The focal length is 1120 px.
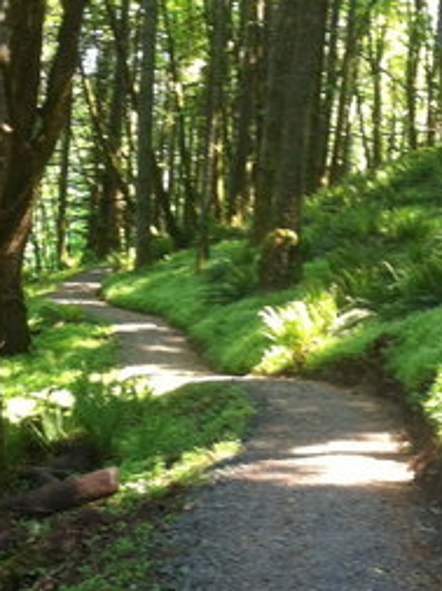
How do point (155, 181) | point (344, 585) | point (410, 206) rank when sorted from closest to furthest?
point (344, 585) → point (410, 206) → point (155, 181)

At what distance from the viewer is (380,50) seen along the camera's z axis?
3032 cm

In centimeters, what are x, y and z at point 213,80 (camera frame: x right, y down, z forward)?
(-12, -433, 2310)

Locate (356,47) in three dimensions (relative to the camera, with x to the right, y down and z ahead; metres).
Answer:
(3.51, -6.37, 29.17)

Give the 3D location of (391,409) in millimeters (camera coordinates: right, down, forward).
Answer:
(1581, 1061, 10260)

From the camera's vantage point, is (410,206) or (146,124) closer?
(410,206)

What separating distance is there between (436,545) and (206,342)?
921 cm

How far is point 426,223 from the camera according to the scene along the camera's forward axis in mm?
16765

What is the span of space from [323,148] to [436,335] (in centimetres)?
1633

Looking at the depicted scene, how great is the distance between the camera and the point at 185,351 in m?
15.7

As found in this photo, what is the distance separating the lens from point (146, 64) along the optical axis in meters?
22.1

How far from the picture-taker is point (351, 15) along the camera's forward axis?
24.4 metres

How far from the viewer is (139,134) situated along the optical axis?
23.9 meters

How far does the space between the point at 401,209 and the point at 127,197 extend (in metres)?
14.3

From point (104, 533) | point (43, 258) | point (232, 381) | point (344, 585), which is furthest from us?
point (43, 258)

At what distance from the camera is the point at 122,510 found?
7.56 metres

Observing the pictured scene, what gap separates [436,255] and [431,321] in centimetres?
194

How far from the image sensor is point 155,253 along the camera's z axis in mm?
27829

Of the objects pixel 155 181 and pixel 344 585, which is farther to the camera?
pixel 155 181

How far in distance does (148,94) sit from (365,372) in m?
12.2

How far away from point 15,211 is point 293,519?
18.2 feet

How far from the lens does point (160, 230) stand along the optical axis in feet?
107

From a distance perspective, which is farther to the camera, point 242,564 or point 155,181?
point 155,181
